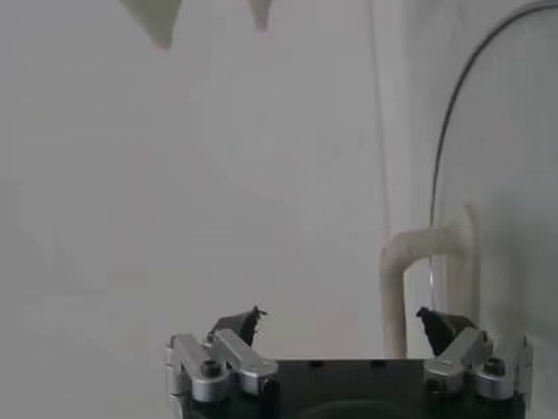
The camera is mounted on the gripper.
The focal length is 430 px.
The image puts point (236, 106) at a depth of 58.9 cm.
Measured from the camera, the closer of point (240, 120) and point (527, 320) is point (527, 320).
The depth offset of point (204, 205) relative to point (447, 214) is 28.2 cm.
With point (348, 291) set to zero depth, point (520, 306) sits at -38.2 cm.
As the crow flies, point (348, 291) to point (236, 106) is 29.6 cm.
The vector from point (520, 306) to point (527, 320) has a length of 0.8 cm.
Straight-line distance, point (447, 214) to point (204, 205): 36.1 cm.
